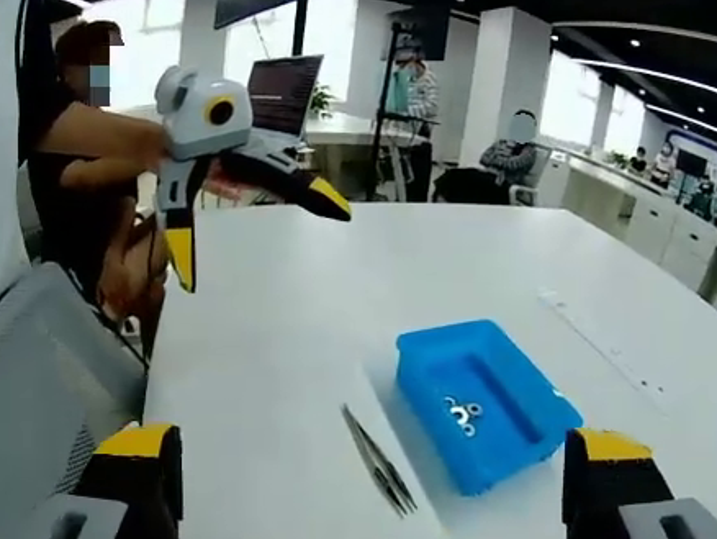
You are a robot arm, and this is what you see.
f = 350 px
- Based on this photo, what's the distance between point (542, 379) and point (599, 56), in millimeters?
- 5915 millimeters
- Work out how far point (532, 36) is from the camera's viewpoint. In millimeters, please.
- 3164 millimeters
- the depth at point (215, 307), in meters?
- 0.422 meters
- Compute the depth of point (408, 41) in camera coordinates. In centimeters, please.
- 165.6 centimeters
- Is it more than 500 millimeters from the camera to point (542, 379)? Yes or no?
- no
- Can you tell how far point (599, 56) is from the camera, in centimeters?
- 359.5 centimeters
